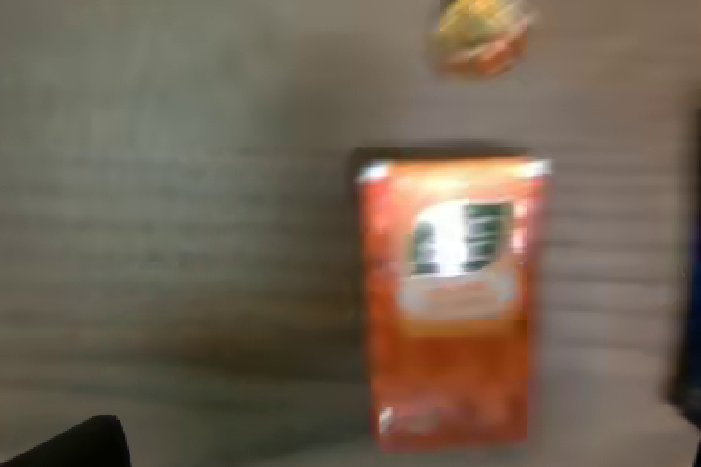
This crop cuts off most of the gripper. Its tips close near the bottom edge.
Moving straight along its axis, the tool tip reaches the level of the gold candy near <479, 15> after 3 inches.
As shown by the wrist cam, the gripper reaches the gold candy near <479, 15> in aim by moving up.
